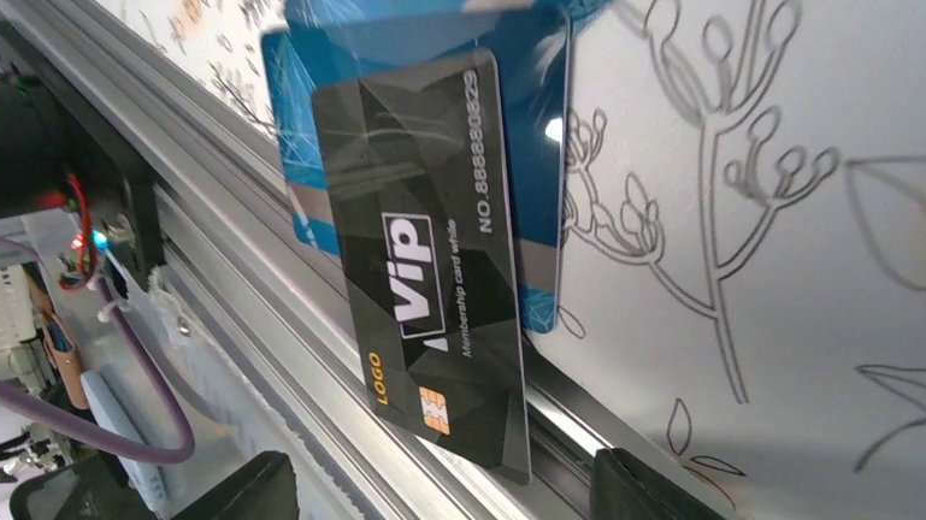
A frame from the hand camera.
> Looking through the wrist camera, on which side of the gripper would you not find the aluminium rail at column 325, row 399: right or left?
Right
> If I tell someone to run a cable straight from the camera to one object, which needs less cable, the black VIP card at column 432, row 258 or the aluminium rail at column 325, row 399?
The black VIP card
> Should the photographer's focus distance for the aluminium rail at column 325, row 399 be set farther or nearer compared with that for the black VIP card at column 432, row 258?
Farther
